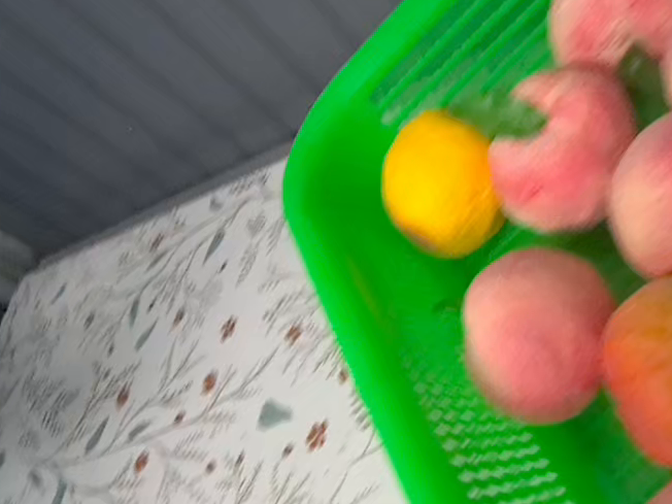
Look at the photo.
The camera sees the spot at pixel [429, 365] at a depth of 29cm.
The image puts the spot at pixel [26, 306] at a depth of 80cm.
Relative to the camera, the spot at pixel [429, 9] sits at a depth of 38cm.
